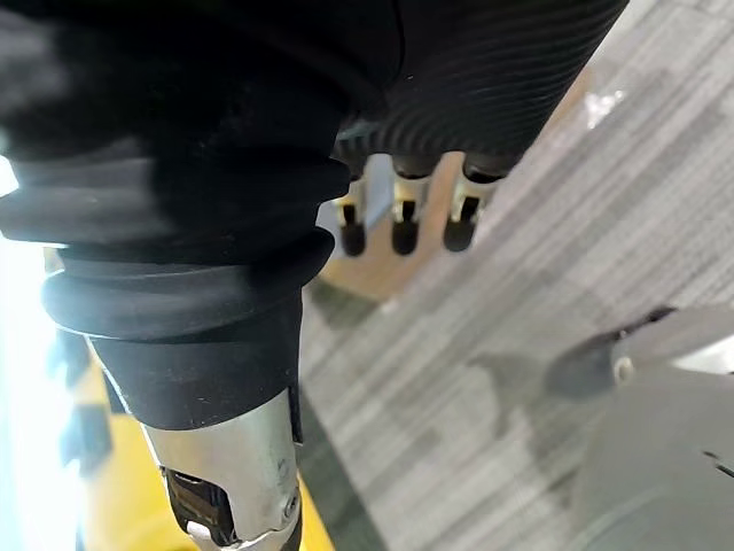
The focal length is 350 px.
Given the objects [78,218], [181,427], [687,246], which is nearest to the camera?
[78,218]

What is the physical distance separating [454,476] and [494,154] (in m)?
0.569

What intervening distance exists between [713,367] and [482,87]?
0.813 feet

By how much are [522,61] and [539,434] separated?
0.560m

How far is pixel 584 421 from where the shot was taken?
1.588 ft

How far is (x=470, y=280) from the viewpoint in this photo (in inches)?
23.25

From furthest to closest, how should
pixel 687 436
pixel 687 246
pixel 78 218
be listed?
pixel 687 246
pixel 687 436
pixel 78 218

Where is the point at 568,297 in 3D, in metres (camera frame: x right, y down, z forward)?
(0.315, 0.010, 0.515)

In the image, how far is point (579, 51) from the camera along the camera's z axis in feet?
0.243

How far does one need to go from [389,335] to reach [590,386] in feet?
1.044

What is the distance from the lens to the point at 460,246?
20.2cm

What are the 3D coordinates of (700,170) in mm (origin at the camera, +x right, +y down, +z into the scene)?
(464, -163, 457)

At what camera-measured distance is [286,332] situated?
72 mm

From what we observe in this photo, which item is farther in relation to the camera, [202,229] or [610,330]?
[610,330]

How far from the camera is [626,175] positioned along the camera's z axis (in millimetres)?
500

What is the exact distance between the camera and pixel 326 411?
69.6 cm

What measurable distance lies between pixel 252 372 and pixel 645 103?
68.8 centimetres

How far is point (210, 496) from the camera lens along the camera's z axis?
85 millimetres

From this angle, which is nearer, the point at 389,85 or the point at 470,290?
the point at 389,85

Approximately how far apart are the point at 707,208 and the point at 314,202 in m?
0.613

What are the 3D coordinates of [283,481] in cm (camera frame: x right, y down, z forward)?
(-2.0, 5.2, 9.5)

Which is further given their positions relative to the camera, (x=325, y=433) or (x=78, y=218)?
(x=325, y=433)

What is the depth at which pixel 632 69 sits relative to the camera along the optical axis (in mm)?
516
